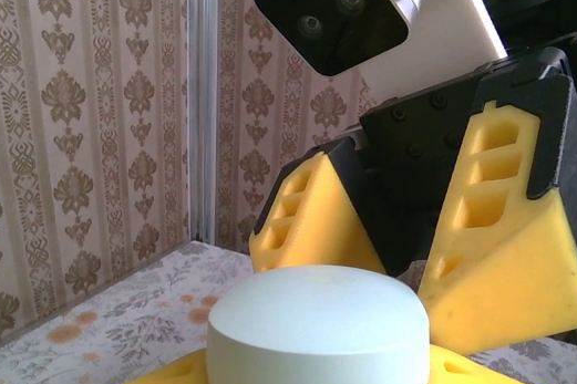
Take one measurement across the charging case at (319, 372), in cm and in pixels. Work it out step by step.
True size: about 3.4 cm
Opposite edges: (208, 372), (428, 372)
Size in pixels = 428 - 208 = 220 px
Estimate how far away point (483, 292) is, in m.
0.090
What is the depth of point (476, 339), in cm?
9.3
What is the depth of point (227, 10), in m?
0.782
